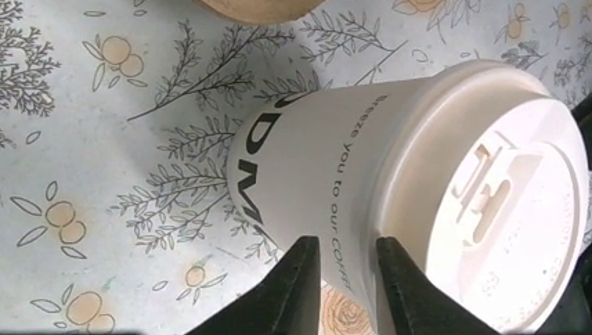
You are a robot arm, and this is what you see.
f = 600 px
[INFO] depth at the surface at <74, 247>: 0.223 m
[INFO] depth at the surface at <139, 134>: 0.228 m
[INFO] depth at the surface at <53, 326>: 0.223 m
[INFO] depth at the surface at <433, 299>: 0.097 m
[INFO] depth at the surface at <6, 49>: 0.202 m
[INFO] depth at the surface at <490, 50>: 0.321 m
